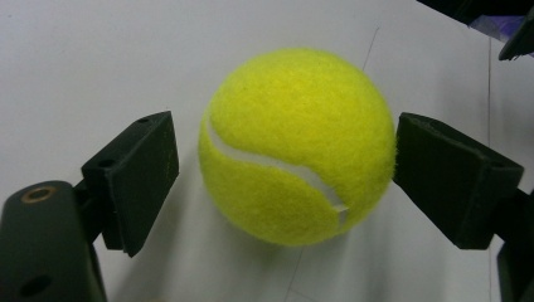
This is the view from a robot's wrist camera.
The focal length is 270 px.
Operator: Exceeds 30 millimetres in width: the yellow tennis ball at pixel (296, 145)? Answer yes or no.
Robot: yes
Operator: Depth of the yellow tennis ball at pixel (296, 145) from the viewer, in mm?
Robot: about 67 millimetres
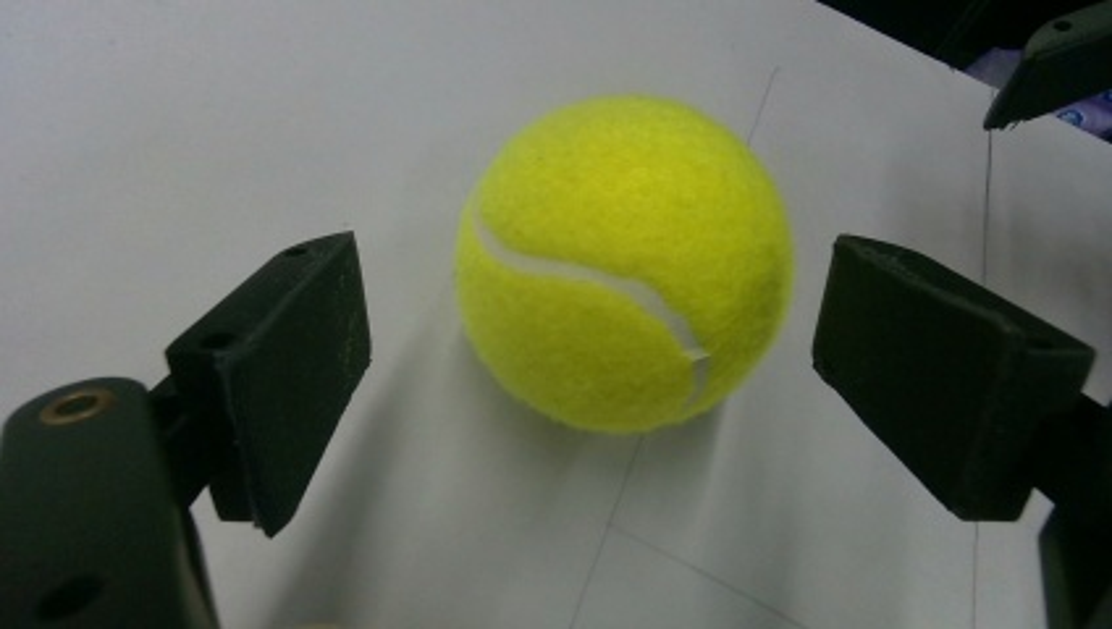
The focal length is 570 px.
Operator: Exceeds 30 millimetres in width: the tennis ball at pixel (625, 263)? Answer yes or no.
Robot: yes
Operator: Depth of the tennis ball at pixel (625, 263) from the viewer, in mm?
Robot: about 87 millimetres
